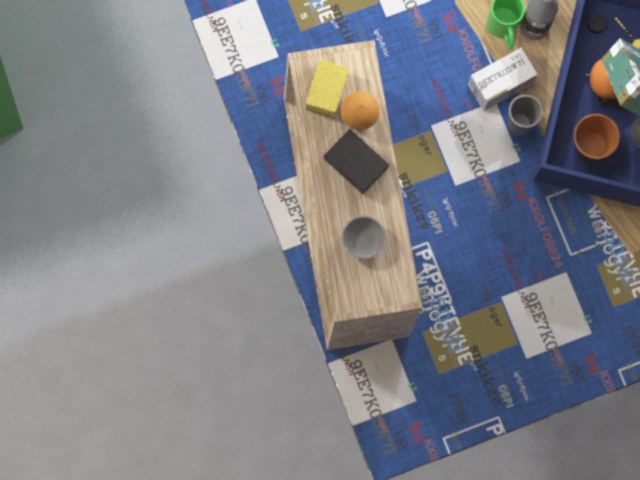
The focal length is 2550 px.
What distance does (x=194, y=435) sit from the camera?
18.771 ft

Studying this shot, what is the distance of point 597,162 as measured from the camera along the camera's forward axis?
5037 mm

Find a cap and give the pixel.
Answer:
[596,24]

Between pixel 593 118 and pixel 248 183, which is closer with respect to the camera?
pixel 593 118

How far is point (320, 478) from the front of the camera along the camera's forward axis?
18.744 ft

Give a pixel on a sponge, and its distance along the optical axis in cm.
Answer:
[326, 88], 466.8 cm

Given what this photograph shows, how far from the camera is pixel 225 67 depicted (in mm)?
5050

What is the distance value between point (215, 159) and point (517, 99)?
1090 millimetres

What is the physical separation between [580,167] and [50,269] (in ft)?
4.49

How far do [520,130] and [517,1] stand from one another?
10.10 inches

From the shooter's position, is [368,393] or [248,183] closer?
[368,393]

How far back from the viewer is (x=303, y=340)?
5774 mm

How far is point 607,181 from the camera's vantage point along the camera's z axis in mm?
4909

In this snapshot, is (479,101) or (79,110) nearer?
(479,101)

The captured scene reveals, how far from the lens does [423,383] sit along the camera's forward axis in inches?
194.48

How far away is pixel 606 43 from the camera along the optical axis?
16.686ft

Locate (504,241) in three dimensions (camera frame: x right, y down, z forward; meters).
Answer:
(0.362, 0.003, 5.002)

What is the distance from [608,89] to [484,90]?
0.24 metres

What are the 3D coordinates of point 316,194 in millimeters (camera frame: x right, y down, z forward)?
(-6, -83, 4668)
